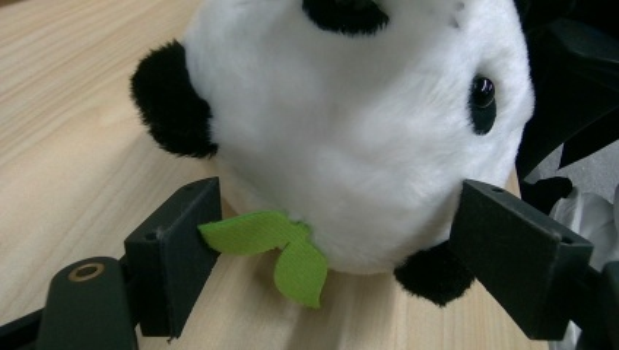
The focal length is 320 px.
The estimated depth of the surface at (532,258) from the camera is 6.4cm.
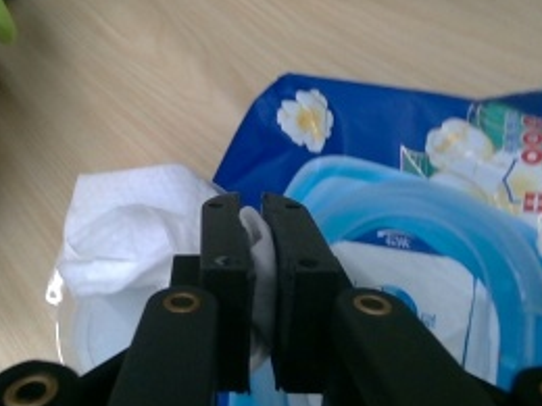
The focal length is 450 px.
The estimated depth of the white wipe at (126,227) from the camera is 12.3cm.
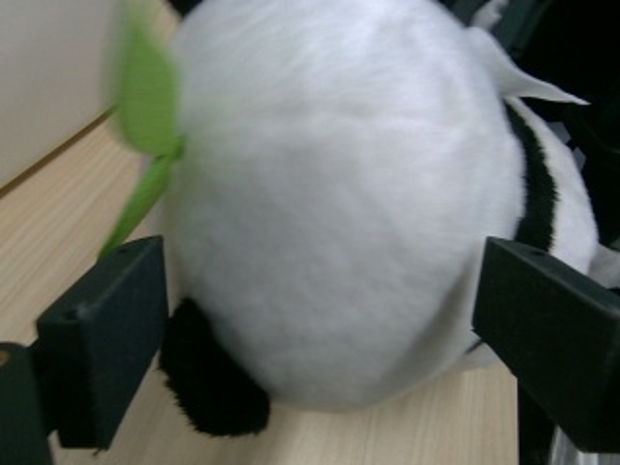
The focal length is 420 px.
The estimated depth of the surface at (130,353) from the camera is 7.7cm.
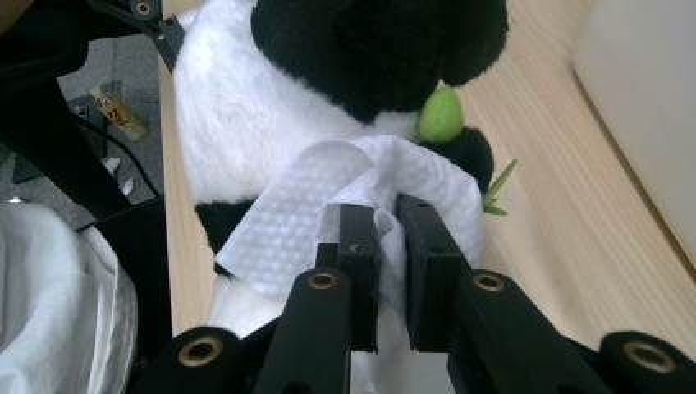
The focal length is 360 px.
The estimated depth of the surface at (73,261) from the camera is 31.2cm.
